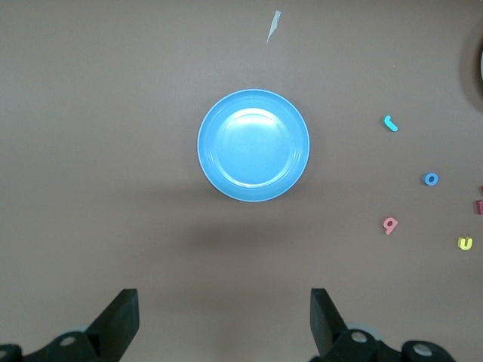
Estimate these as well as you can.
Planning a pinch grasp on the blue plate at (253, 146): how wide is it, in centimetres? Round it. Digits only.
20
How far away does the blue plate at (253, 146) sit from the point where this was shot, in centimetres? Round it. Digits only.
54
